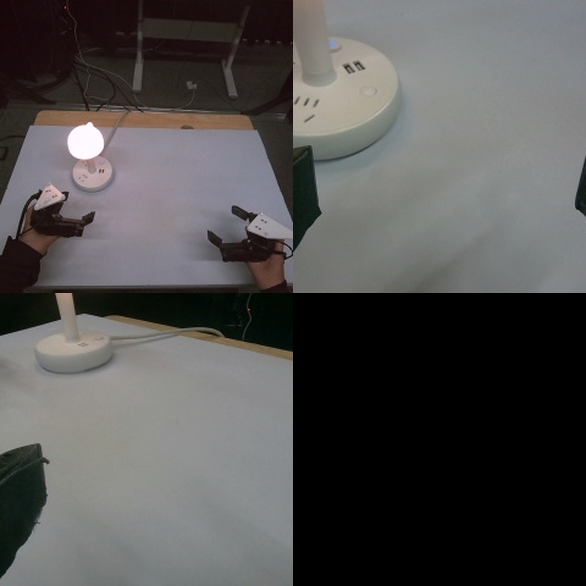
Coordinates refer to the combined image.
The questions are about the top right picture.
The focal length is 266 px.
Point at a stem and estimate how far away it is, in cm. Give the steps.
Position in the image: (309, 37)
Edges: (296, 44), (328, 38)
Apparent span = √((328 − 296)² + (44 − 38)²) = 33 px
Real span ≈ 2.0 cm
Distance from the camera = focal length × real span / apparent span = 266 × 2.0 / 33 = 16.1 cm
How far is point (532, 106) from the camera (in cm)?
24.9
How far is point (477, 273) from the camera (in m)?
0.150
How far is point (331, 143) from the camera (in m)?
0.169
